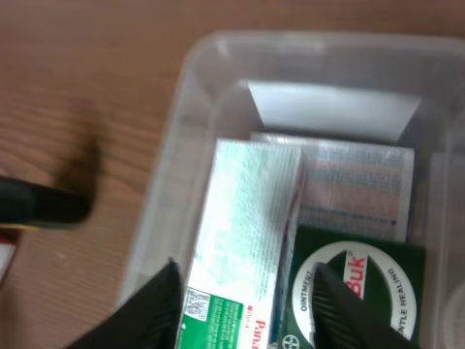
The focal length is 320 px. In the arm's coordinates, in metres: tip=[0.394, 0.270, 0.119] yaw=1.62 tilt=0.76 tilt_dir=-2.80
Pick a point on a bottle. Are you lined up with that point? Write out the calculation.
Bottle: pixel (0, 202)
Going straight down, the gripper lands at: (282, 280)
Error right in the picture ≈ -0.174 m
Error up in the picture ≈ 0.044 m
Picture right, in the arm's axes = (cos(yaw), sin(yaw)) = (cos(1.62), sin(1.62)) = (-0.049, 0.999)
Picture up, in the arm's axes = (-sin(yaw), cos(yaw)) = (-0.999, -0.049)
Move = error right × picture right + error up × picture up = -0.174 × (-0.049, 0.999) + 0.044 × (-0.999, -0.049) = (-0.035, -0.176) m
Goal = tip + move = (0.394, 0.270) + (-0.035, -0.176) = (0.359, 0.094) m
Distance to move = √((-0.035)² + (-0.176)²) = 0.179 m
Lined up (within 0.02 m)? 0.179 ≥ 0.02, so no
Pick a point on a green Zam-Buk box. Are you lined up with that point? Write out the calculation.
Green Zam-Buk box: pixel (379, 266)
Going straight down, the gripper lands at: (282, 280)
Error right in the picture ≈ 0.046 m
Error up in the picture ≈ 0.007 m
Picture right, in the arm's axes = (cos(yaw), sin(yaw)) = (cos(1.62), sin(1.62)) = (-0.049, 0.999)
Picture up, in the arm's axes = (-sin(yaw), cos(yaw)) = (-0.999, -0.049)
Move = error right × picture right + error up × picture up = 0.046 × (-0.049, 0.999) + 0.007 × (-0.999, -0.049) = (-0.009, 0.046) m
Goal = tip + move = (0.394, 0.270) + (-0.009, 0.046) = (0.385, 0.316) m
Distance to move = √((-0.009)² + 0.046²) = 0.047 m
Lined up (within 0.02 m)? 0.047 ≥ 0.02, so no
